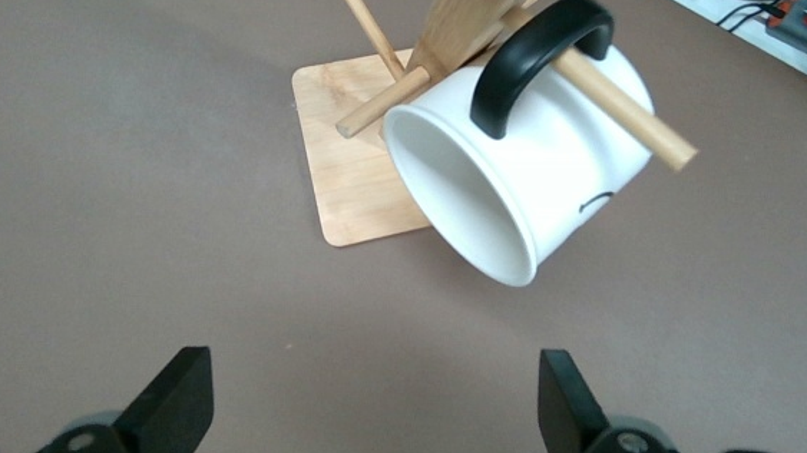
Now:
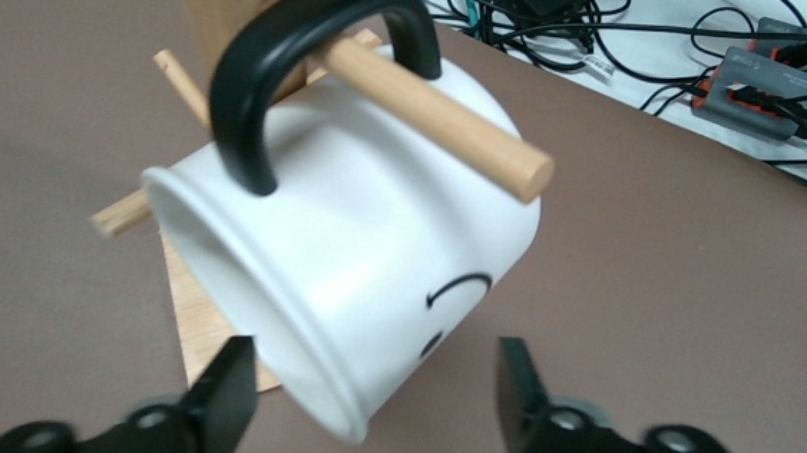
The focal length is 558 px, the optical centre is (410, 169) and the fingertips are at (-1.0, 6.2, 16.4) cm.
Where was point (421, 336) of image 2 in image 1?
[569, 231]
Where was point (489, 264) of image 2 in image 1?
[615, 186]
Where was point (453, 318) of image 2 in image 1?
[587, 218]
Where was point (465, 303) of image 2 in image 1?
[596, 209]
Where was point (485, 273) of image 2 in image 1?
[612, 191]
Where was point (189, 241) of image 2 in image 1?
[401, 147]
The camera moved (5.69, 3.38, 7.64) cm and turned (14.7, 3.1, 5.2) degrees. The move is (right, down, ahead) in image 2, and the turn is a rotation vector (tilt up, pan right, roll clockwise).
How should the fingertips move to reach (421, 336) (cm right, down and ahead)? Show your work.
In image 1: (569, 231)
Lens distortion: small
Corrected for the turn = (569, 231) rotated by (-14.7, -3.1, -5.2) degrees = (557, 367)
Disparity in x = 557 − 421 = 136 px
Pixels from centre = 557 − 410 = 147 px
Depth = (focal length × move right − pixels from centre × move ahead) ÷ disparity = (558 × 5.69 − 147 × 7.64) ÷ 136 = (3175.02 − 1123.08) ÷ 136 = 2051.94 ÷ 136 = 15.1 cm
Right of the camera = (x − centre x) × depth ÷ focal length = (421 − 410) × 15.1 ÷ 558 = 0.3 cm
Down from the camera = (y − centre y) × depth ÷ focal length = (336 − 169) × 15.1 ÷ 558 = 4.5 cm
From the fingertips = (right, down, depth) − fingertips = (0.3, 4.5, 15.1) − (-1.0, 6.2, 16.4) = (1.3, -1.7, -1.3) cm
If I closed now, would that point be between the fingertips? maybe
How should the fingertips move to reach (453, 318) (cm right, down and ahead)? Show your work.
In image 1: (587, 218)
Lens distortion: small
Corrected for the turn = (587, 218) rotated by (-14.7, -3.1, -5.2) degrees = (573, 351)
Disparity in x = 573 − 453 = 120 px
Pixels from centre = 573 − 410 = 163 px
Depth = (focal length × move right − pixels from centre × move ahead) ÷ disparity = (558 × 5.69 − 163 × 7.64) ÷ 120 = (3175.02 − 1245.32) ÷ 120 = 1929.7 ÷ 120 = 16.1 cm
Right of the camera = (x − centre x) × depth ÷ focal length = (453 − 410) × 16.1 ÷ 558 = 1.2 cm
Down from the camera = (y − centre y) × depth ÷ focal length = (318 − 169) × 16.1 ÷ 558 = 4.3 cm
From the fingertips = (right, down, depth) − fingertips = (1.2, 4.3, 16.1) − (-1.0, 6.2, 16.4) = (2.2, -1.9, -0.3) cm
If I closed now, would that point be between the fingertips? no
